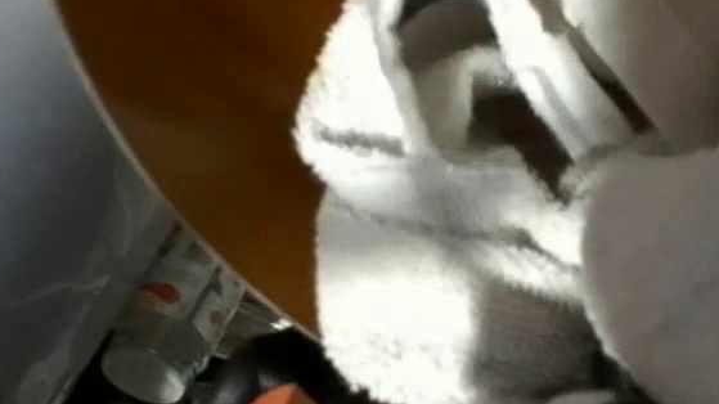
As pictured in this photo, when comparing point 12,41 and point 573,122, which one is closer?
point 573,122

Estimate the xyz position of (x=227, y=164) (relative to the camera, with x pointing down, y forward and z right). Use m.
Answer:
(-0.008, 0.226, -0.030)

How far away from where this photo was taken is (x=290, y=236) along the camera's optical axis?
0.754 ft

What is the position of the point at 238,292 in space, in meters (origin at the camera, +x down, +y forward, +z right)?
(0.045, 0.470, -0.057)

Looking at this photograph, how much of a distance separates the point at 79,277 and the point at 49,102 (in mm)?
67

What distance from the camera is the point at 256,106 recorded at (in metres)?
0.240

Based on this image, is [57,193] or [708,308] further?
[57,193]

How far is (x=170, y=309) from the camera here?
444 millimetres

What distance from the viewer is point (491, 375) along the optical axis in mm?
138

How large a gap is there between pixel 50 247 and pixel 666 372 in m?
0.297

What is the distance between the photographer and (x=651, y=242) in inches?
4.69

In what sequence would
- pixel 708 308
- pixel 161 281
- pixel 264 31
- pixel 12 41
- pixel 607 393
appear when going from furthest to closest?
pixel 161 281 → pixel 12 41 → pixel 264 31 → pixel 607 393 → pixel 708 308

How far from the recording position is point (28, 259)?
35.7 cm

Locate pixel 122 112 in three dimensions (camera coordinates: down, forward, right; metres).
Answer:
(-0.017, 0.199, -0.046)

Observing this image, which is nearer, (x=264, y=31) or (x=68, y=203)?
(x=264, y=31)

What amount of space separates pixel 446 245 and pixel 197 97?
9.8 cm

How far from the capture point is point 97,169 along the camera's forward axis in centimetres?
38.9

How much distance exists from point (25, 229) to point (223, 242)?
0.541 feet

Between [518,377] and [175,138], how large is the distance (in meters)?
0.107

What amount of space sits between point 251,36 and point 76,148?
0.159m

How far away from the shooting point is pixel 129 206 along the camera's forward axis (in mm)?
409

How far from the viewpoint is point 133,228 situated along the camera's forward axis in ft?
1.357

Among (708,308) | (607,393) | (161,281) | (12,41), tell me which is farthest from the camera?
(161,281)
